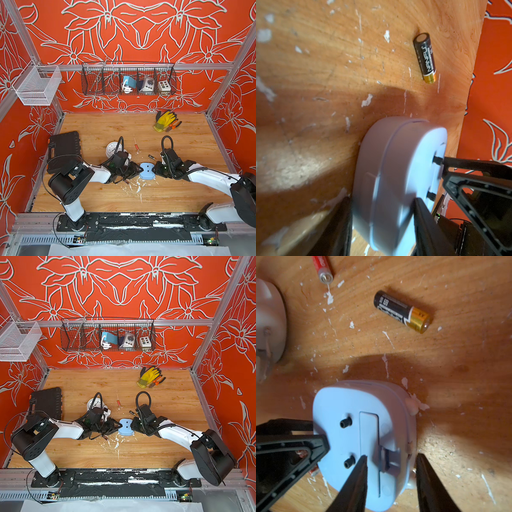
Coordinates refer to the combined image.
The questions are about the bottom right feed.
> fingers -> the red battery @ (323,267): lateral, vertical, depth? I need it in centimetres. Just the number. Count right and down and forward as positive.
-7.3, -11.9, +11.5
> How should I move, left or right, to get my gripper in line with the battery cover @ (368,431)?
left
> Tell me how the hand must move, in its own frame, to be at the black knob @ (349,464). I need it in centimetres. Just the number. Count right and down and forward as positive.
-3.3, +1.2, +0.7
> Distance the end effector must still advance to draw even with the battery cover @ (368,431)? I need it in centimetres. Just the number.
1.3
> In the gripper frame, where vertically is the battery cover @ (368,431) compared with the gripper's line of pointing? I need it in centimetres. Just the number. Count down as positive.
-1.3
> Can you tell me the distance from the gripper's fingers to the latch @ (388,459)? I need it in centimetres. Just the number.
0.5
